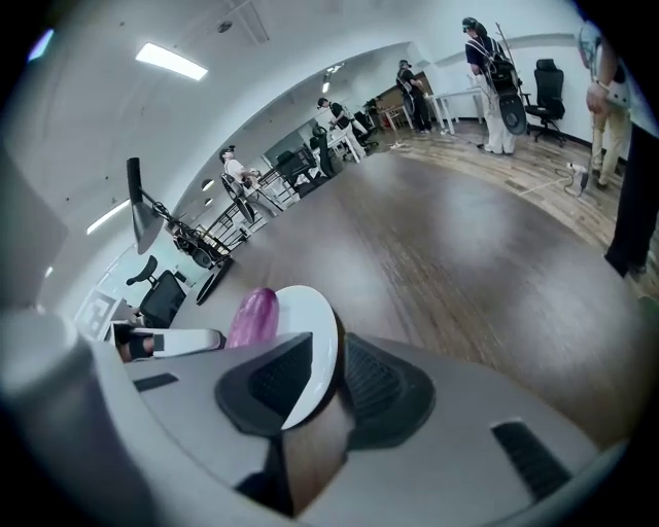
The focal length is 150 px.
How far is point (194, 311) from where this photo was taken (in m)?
0.42

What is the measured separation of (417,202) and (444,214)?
0.162 feet

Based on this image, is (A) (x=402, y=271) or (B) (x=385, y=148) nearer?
(A) (x=402, y=271)

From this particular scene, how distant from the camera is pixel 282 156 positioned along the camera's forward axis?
2.38m

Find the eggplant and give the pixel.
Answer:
[251, 315]

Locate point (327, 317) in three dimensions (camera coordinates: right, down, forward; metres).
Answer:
(0.000, 0.054, 0.140)

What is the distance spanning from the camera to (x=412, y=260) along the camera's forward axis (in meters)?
0.14

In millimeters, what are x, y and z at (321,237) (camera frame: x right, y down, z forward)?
(-11, -39, 263)

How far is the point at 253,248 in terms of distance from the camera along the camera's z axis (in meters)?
0.45

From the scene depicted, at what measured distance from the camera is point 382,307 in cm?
12.2

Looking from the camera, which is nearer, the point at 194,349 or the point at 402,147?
the point at 194,349

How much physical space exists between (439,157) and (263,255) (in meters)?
2.38

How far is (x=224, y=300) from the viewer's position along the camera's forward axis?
317mm

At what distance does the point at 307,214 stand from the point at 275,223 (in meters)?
0.17

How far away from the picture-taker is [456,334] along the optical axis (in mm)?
78

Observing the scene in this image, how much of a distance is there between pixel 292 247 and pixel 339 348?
217 mm

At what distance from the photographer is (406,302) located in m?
0.11
